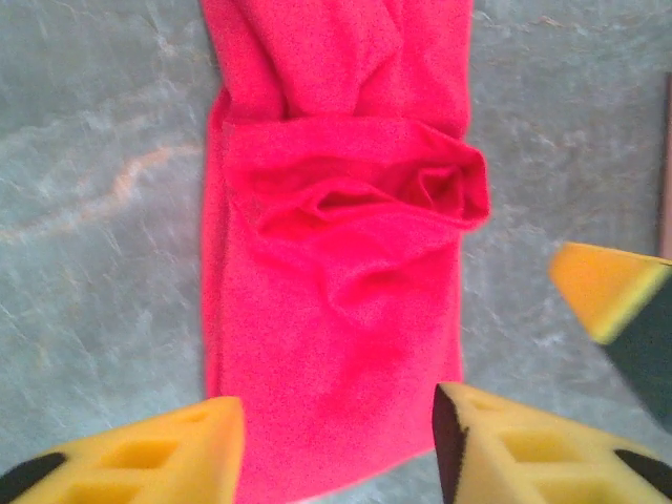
The surface at x=419, y=27 has a depth from the camera of 0.23 m.
By my estimate, the surface at x=513, y=180 is 0.29 m from the camera.
The surface at x=252, y=389 and the surface at x=513, y=180 sit about 0.22 m from each other.
Looking through the camera, the surface at x=426, y=146 is about 0.22 m away.
